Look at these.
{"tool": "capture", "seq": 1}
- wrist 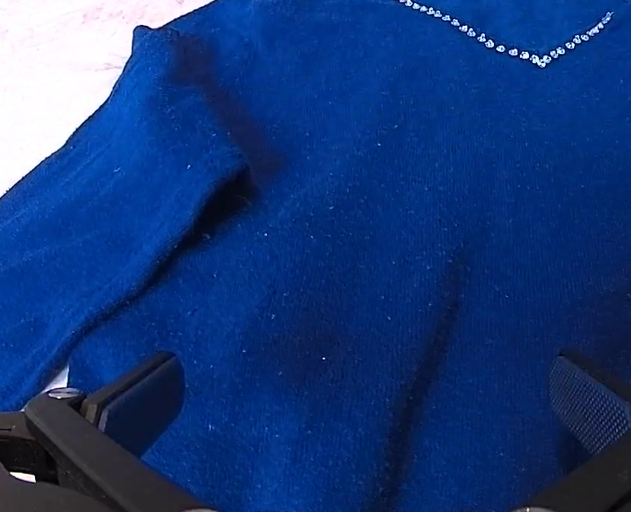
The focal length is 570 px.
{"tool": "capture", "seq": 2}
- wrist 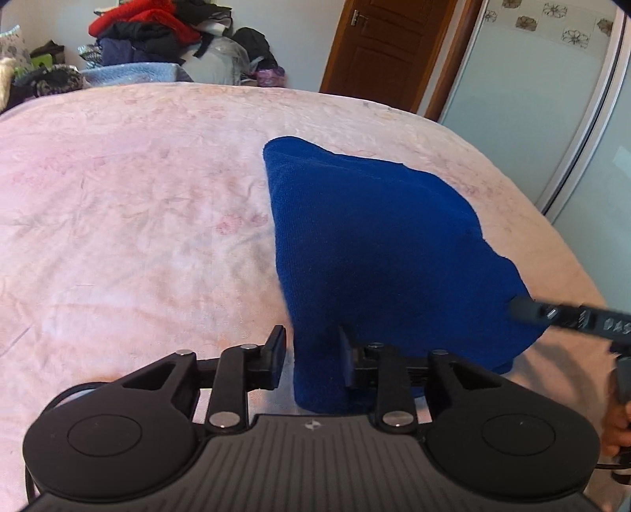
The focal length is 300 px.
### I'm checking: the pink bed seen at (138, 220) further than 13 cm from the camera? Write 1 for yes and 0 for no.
1

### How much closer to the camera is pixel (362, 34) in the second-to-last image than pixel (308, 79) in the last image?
177.1 cm

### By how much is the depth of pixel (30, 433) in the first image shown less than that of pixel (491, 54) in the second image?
78.5 cm

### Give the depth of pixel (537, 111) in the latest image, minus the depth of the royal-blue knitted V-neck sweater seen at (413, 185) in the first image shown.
47.9 cm

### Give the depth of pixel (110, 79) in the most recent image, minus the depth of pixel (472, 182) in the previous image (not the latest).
37.8 cm

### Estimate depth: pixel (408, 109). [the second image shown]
234.6 cm

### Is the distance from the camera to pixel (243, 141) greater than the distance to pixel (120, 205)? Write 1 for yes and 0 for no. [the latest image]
1

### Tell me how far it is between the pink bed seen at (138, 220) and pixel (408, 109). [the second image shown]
273.3 cm

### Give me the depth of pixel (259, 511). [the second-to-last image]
15.8 cm

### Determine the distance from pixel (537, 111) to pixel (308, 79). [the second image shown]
187.6 cm

